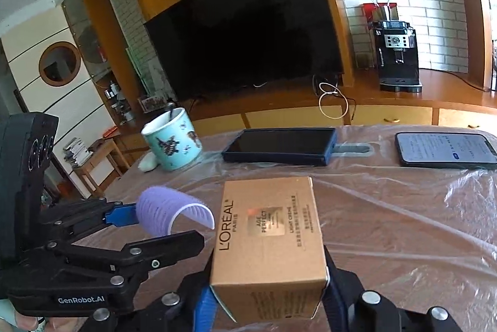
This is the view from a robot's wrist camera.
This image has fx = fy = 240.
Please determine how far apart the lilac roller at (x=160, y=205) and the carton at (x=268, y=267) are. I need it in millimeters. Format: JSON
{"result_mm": 105}

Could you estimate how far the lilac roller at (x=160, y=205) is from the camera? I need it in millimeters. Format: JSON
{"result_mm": 157}

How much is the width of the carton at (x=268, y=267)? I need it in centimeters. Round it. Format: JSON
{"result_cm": 4}

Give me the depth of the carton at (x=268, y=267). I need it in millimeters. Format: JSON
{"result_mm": 87}

